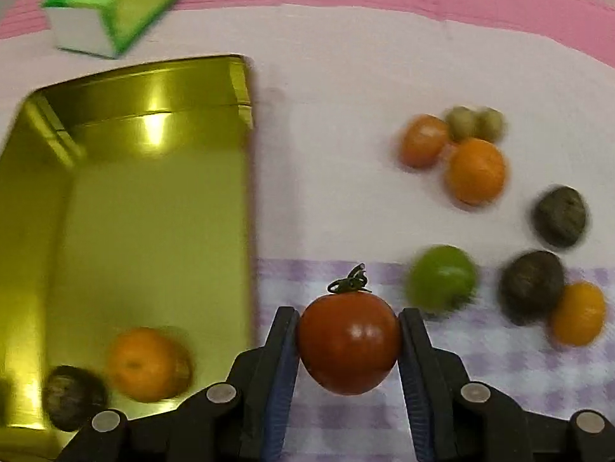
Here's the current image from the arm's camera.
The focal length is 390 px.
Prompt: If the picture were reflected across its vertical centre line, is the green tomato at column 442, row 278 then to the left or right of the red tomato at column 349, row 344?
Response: left

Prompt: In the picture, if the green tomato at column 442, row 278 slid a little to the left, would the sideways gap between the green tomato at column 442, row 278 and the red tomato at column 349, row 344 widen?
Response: no

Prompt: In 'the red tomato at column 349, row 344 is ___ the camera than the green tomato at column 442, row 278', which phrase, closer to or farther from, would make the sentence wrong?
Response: farther from

